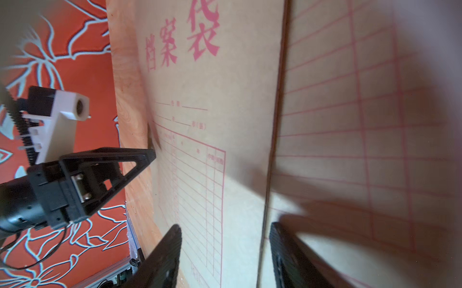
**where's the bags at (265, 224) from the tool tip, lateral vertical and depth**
2.3 cm to the right, 0.2 cm up and 0.4 cm forward

